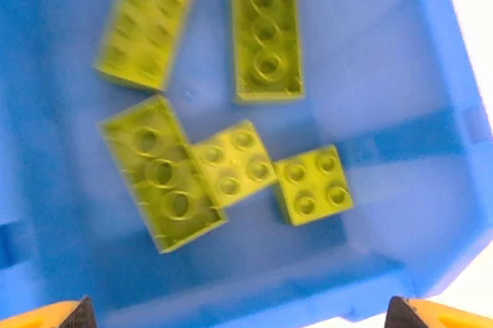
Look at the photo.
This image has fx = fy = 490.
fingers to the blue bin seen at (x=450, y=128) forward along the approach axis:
77 mm
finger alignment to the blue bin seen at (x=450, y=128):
69 mm to the right, then 6 mm up
